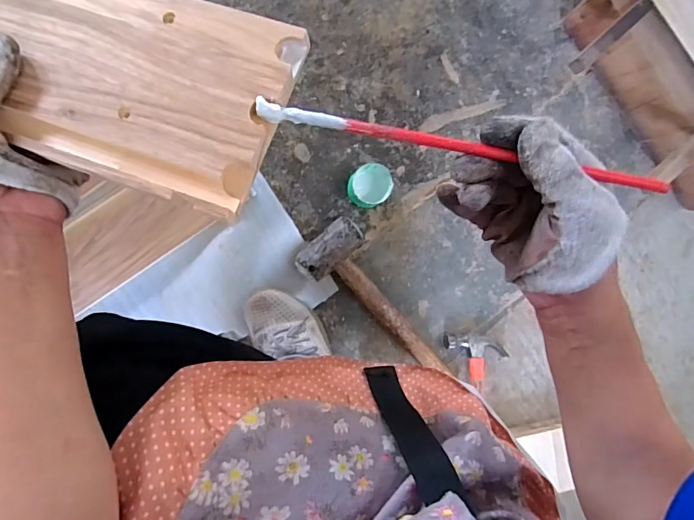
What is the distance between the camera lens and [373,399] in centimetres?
40.0

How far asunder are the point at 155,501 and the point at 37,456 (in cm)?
7.7

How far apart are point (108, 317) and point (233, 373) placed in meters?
0.216

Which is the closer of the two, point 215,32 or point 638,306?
point 215,32

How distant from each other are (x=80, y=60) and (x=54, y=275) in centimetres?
12.9

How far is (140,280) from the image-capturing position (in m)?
0.675

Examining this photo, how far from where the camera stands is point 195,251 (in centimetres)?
67.7

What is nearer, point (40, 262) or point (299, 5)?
point (40, 262)

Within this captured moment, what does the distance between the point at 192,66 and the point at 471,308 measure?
0.625 m

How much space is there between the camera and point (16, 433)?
0.223 m

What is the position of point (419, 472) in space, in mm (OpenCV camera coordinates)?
(54, 158, 329)

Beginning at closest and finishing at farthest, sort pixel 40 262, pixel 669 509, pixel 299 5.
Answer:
pixel 40 262 < pixel 669 509 < pixel 299 5

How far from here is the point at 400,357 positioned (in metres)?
0.746

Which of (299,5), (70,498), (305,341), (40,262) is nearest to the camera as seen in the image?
(70,498)

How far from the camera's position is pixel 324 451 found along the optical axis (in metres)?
0.328

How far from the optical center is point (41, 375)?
239mm

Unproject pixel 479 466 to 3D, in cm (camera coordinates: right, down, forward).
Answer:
(10.4, 16.1, 34.4)

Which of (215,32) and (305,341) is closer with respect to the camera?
(215,32)

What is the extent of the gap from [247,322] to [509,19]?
67.6cm

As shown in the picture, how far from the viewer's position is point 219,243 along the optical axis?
683mm

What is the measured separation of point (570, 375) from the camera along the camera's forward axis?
0.307m

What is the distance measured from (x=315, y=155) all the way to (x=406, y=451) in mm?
502

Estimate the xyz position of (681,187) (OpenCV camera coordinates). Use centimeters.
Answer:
(59.2, -12.9, 78.1)
